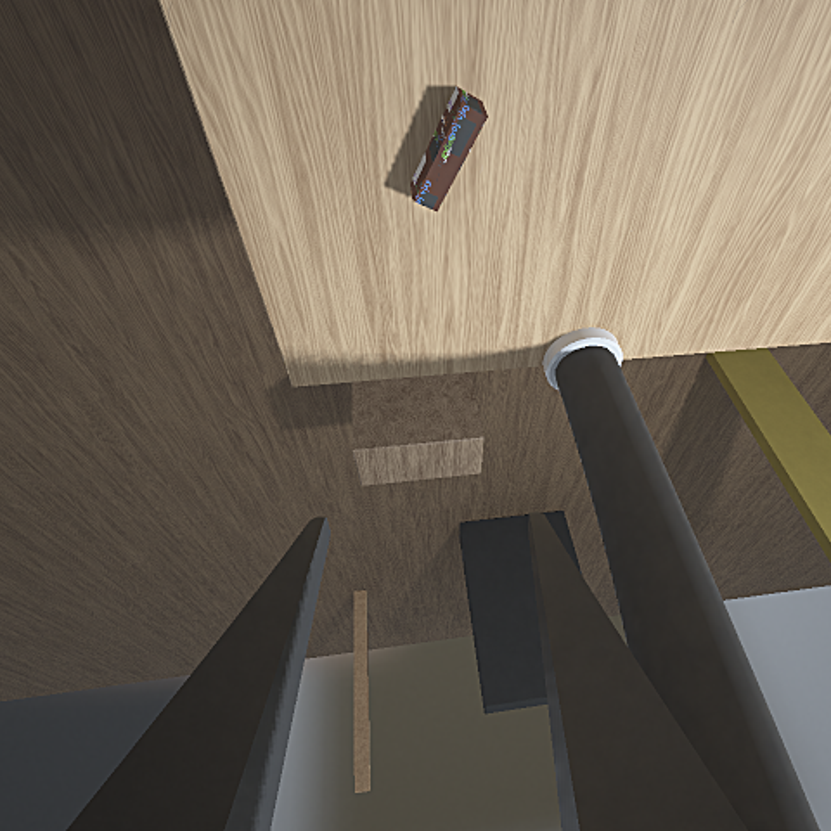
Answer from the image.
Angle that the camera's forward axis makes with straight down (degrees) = 51
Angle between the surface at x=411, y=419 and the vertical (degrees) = 0
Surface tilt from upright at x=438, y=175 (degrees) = 89
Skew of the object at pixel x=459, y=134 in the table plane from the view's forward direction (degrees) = 29
